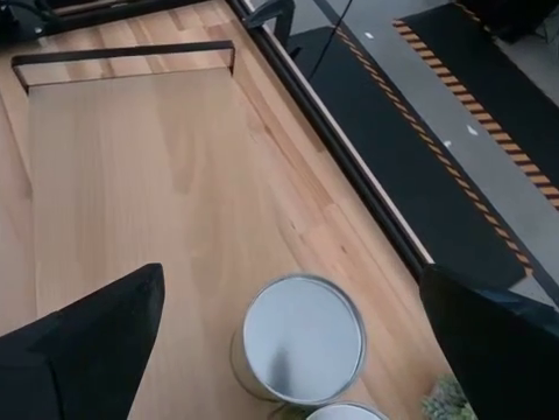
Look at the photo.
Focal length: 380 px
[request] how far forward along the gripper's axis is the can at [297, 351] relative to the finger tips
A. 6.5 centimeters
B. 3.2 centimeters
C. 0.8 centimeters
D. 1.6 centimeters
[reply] A
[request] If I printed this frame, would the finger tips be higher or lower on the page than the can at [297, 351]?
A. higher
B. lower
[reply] A
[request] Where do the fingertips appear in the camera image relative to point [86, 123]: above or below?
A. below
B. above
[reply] A
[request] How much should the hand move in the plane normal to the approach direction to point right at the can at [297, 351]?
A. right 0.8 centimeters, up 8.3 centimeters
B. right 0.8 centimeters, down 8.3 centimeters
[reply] B
